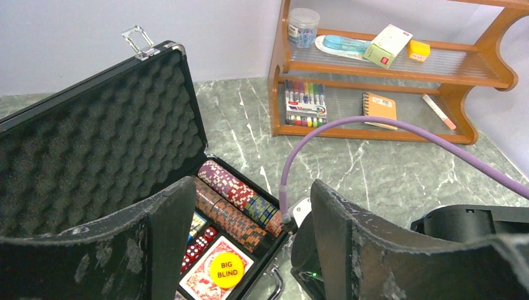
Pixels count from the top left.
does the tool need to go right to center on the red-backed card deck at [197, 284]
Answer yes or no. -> no
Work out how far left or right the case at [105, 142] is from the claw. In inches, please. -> left 7.7 in
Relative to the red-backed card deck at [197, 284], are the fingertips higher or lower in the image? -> higher
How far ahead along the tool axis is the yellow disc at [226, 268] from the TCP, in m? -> about 0.033 m
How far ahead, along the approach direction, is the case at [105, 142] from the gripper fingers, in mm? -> about 141 mm
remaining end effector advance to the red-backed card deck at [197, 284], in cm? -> about 1.3 cm
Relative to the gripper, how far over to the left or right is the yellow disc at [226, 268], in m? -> left 0.048 m
